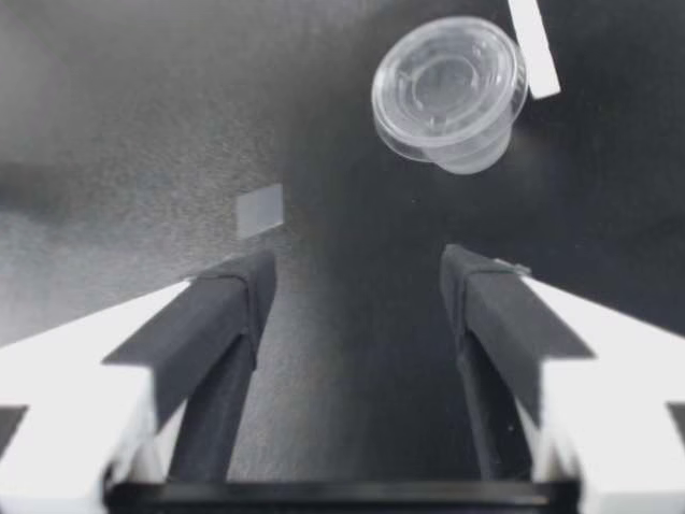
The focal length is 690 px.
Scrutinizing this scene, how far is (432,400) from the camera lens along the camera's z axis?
0.193 meters

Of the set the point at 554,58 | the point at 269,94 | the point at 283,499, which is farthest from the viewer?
the point at 269,94

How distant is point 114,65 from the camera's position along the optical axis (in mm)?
310

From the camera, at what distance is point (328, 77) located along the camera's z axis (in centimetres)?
25.6

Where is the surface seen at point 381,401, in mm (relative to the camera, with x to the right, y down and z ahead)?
(11, 42, 199)

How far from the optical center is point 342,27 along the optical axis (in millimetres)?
263

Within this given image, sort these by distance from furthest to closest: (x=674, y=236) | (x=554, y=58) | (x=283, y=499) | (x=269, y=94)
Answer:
(x=269, y=94) → (x=554, y=58) → (x=674, y=236) → (x=283, y=499)

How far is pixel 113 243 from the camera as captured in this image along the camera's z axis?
10.49 inches

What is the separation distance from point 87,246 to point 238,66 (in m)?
0.094

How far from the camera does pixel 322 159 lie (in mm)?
242

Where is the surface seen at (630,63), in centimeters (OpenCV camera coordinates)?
(8.8, -5.9, 21.0)

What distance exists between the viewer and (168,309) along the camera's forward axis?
8.8 cm

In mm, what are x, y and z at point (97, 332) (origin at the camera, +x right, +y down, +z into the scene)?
(-29, 9, 80)

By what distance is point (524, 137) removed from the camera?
214 millimetres

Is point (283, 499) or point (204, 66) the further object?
point (204, 66)

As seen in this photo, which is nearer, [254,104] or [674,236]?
[674,236]

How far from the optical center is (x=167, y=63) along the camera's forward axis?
0.296 meters

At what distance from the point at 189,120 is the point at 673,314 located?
191mm

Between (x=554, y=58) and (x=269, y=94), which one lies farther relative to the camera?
(x=269, y=94)

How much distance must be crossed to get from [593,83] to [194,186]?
5.71 inches

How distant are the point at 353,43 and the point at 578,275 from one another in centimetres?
12.5

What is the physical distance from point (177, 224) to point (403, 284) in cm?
9.5

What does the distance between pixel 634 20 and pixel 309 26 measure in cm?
12.0
